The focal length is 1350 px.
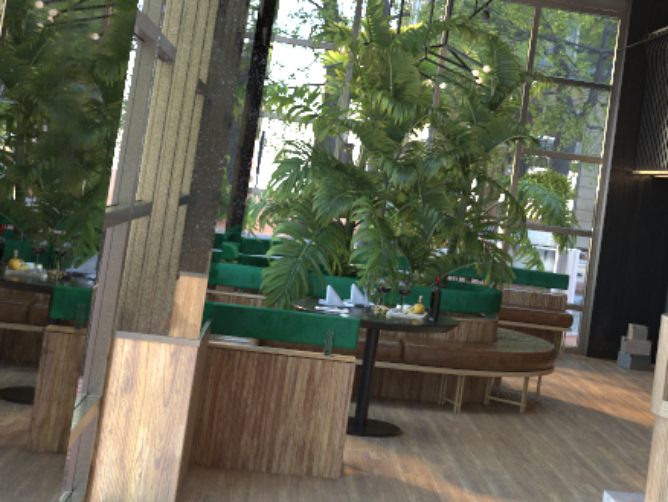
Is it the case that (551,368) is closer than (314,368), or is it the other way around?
(314,368)

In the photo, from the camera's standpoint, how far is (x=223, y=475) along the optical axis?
7.31 m

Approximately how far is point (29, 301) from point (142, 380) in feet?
15.2

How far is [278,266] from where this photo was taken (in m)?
10.2

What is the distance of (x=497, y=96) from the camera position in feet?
35.9

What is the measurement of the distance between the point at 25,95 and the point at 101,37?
1.66 feet

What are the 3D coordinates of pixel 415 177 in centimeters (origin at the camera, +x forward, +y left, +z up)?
(1029, -62, 55)

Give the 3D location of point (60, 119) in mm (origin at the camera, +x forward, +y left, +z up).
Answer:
(1854, 357, 176)

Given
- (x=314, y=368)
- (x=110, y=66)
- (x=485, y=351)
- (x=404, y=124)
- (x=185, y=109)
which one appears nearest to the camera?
(x=110, y=66)

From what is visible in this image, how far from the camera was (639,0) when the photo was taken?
14382mm

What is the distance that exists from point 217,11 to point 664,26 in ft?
30.1

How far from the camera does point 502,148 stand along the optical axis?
14.7 meters

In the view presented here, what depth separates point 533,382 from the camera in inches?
477

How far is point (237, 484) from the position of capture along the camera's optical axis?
23.4 ft

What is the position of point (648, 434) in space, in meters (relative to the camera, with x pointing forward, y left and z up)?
(10.03, -2.33, -1.36)

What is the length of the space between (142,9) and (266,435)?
2.51 meters

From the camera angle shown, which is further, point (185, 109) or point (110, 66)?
point (185, 109)

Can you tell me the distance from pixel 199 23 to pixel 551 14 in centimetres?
891

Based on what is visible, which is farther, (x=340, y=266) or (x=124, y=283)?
(x=340, y=266)

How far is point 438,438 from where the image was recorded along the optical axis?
8955mm

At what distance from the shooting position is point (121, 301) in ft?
21.0

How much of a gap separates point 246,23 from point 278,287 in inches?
157

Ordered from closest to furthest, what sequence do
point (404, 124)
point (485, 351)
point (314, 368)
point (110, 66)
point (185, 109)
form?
point (110, 66), point (185, 109), point (314, 368), point (485, 351), point (404, 124)
